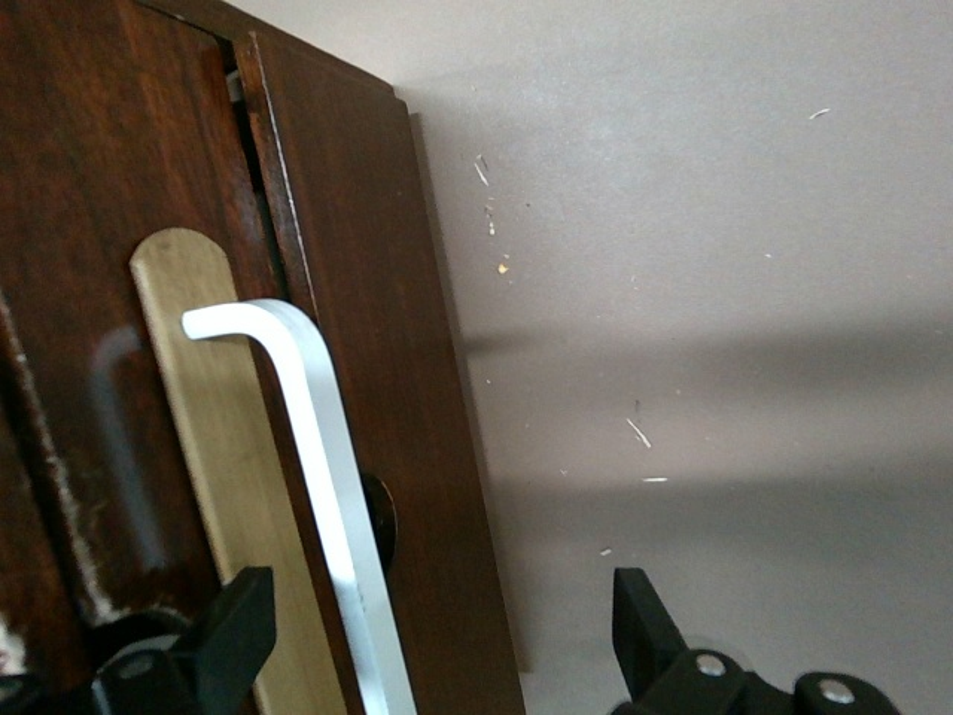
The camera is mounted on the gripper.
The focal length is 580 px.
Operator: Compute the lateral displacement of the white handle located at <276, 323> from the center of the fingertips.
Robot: 38 millimetres left
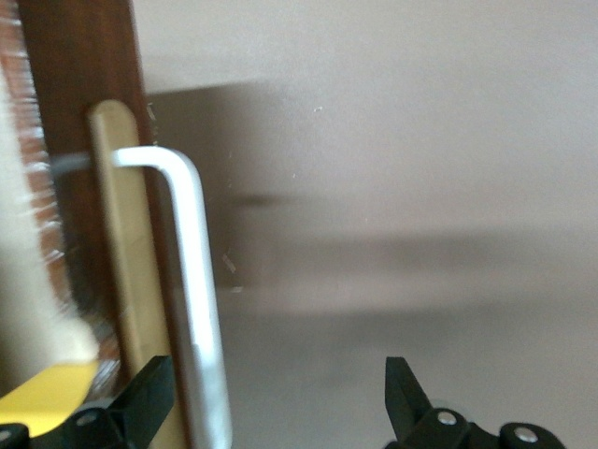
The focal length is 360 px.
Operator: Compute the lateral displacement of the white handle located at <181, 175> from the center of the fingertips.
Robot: 50 millimetres left
